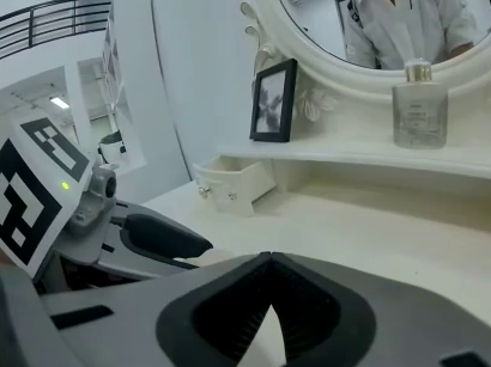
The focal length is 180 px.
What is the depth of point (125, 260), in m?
0.096
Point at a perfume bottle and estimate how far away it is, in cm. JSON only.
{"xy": [419, 102], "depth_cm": 16.3}
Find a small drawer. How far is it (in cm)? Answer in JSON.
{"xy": [230, 183], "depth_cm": 27.2}
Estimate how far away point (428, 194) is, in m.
0.234
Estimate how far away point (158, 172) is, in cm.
105.8
